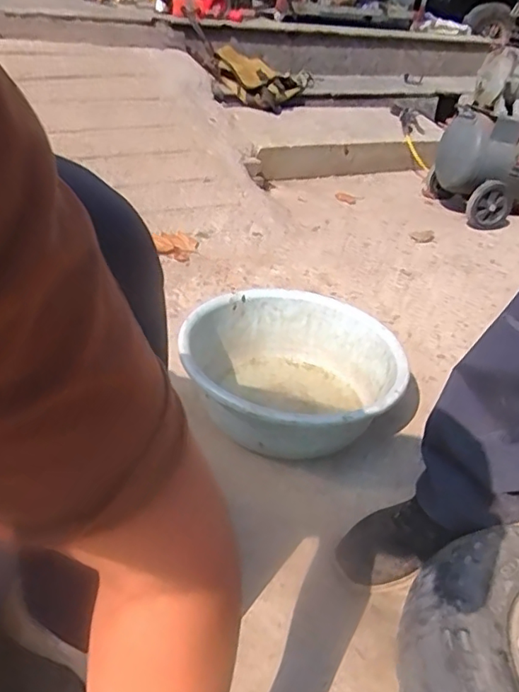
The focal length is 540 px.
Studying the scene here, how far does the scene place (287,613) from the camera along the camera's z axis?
0.62 metres

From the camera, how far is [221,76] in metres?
1.96

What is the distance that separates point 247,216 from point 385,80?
119.5 cm

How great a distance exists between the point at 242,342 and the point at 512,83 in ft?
3.67

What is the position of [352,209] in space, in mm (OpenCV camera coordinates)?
(304, -433, 1812)

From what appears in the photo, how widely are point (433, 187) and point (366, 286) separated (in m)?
0.71

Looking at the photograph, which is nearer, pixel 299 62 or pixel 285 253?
pixel 285 253

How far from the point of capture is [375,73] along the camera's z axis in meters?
2.40

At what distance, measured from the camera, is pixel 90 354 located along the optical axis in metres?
0.19

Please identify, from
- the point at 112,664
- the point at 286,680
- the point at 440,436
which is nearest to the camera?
the point at 112,664

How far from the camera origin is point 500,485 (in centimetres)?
61.3

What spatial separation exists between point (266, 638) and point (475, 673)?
26.9 cm

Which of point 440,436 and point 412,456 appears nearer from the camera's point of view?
point 440,436

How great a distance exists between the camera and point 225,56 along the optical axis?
1940 mm

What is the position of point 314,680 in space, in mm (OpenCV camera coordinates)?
(61, 370, 555)

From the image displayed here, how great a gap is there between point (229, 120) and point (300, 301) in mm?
1076

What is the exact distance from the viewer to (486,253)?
61.59 inches

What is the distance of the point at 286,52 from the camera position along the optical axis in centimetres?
227.1

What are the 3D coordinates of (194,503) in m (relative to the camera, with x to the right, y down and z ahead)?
(-0.030, 0.075, 0.248)

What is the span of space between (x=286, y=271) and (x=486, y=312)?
497 mm

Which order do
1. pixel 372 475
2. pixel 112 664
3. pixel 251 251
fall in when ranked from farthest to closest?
pixel 251 251 > pixel 372 475 > pixel 112 664

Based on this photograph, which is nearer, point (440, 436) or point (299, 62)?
point (440, 436)

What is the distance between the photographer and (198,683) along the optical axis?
0.761ft
